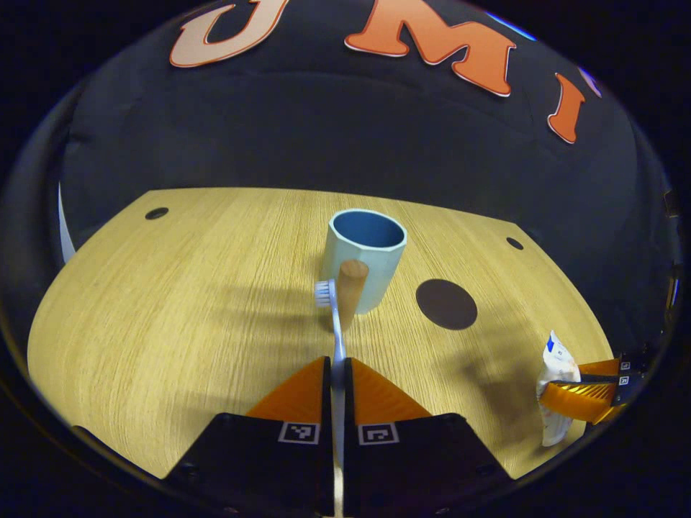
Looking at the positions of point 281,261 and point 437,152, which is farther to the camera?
point 437,152

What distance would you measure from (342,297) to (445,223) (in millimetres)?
416

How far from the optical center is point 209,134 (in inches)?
14.48

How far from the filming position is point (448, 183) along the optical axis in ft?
1.73

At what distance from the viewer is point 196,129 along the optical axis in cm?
34.9

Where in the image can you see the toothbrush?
[332,316]

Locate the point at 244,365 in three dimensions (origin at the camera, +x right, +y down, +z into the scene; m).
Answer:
(-0.099, 0.119, 0.190)

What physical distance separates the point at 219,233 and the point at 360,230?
0.24 meters

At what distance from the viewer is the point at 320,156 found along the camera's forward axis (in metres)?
0.46

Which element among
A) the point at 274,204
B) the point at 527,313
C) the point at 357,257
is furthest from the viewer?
the point at 274,204

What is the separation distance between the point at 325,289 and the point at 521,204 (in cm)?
76.6

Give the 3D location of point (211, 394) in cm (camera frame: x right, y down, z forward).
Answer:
(-12.7, 14.6, 15.5)

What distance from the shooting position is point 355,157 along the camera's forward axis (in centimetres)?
46.9

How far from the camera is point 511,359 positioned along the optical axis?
0.762ft

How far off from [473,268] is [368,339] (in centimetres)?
26.4

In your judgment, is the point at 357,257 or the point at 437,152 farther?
the point at 437,152

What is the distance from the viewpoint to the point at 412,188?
1.802 ft

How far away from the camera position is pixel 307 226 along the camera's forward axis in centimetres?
39.9
